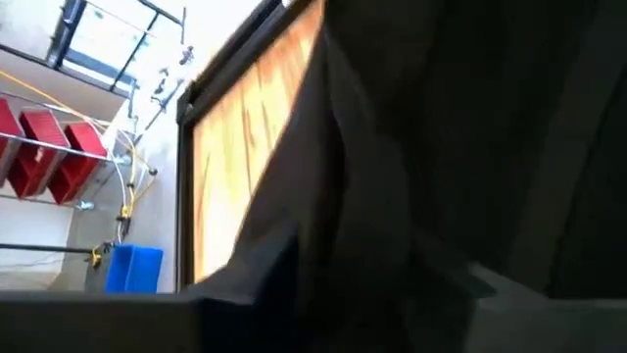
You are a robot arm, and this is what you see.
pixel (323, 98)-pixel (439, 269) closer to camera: pixel (439, 269)
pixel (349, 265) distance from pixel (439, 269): 2.5 centimeters
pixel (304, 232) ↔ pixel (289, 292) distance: 1.7 centimeters
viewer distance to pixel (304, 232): 9.2 centimeters
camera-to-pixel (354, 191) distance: 8.7 centimeters
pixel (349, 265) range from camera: 8.7 centimeters
